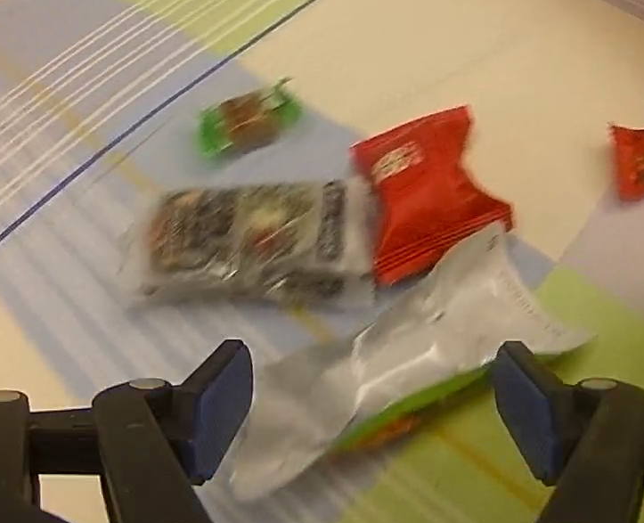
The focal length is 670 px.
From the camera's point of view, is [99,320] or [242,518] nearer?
[242,518]

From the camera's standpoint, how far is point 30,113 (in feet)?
0.964

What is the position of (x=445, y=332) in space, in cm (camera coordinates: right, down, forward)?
(3.5, 2.1, 18.9)

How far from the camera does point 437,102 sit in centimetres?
26.6

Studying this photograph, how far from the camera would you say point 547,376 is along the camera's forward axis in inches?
4.69

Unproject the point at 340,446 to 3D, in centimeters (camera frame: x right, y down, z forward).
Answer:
(0.5, 5.1, 17.7)

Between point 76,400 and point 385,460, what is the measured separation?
0.342 ft

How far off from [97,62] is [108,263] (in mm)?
122

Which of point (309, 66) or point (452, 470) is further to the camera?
point (309, 66)

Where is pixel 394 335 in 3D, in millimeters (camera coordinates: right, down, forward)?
(20, 21, 188)

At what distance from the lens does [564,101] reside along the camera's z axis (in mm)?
258

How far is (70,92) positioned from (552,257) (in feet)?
0.752

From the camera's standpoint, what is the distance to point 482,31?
0.287 meters

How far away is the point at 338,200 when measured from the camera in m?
0.220

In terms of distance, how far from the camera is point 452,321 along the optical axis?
193 millimetres

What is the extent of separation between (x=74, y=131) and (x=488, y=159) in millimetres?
180

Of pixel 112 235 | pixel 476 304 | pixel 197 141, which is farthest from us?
pixel 197 141

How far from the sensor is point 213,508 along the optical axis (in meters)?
0.188

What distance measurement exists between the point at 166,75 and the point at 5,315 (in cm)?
13.3

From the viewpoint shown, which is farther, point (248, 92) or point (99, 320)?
point (248, 92)

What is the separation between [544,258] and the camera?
0.220 meters

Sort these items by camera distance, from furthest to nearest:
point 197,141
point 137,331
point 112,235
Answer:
point 197,141 → point 112,235 → point 137,331

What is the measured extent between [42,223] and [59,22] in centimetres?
14.2
